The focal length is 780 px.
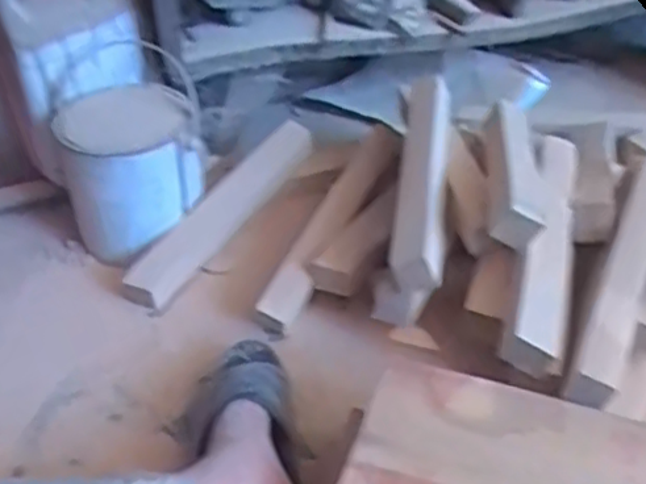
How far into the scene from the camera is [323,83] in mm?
1255

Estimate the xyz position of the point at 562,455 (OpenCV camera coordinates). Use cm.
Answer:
(19.8, 17.7, 65.4)

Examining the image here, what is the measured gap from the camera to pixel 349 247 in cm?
95.8

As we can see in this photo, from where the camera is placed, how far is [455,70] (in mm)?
1228

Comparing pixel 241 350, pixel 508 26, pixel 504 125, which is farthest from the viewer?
pixel 508 26

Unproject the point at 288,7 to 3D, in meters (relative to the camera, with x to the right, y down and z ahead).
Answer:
(-0.049, -0.333, 1.104)

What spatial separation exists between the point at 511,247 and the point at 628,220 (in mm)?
148

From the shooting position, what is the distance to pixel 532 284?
30.85 inches

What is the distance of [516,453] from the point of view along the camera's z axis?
659 mm

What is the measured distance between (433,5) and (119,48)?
17.04 inches

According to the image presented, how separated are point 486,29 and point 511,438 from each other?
0.65 meters

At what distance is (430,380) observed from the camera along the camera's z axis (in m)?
0.72

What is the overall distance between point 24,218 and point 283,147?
0.38 m

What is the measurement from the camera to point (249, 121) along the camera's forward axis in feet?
3.88

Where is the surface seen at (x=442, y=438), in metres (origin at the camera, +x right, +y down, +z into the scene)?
(0.102, 0.168, 0.671)

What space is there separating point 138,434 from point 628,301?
0.53m

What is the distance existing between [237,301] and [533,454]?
0.48 m

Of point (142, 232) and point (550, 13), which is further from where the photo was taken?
point (550, 13)

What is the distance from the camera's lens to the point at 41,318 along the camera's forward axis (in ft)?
3.17

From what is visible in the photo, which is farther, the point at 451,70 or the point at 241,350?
the point at 451,70

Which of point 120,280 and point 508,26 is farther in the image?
point 508,26

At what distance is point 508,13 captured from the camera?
3.804 ft

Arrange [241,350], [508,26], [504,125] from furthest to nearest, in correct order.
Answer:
1. [508,26]
2. [504,125]
3. [241,350]
